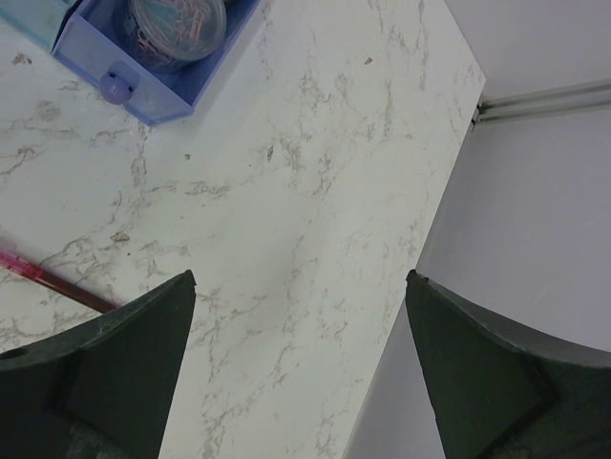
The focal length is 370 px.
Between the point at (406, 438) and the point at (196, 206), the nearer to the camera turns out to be the point at (196, 206).
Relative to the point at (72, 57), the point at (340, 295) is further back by 196 millimetres.
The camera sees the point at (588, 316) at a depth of 416 millimetres.
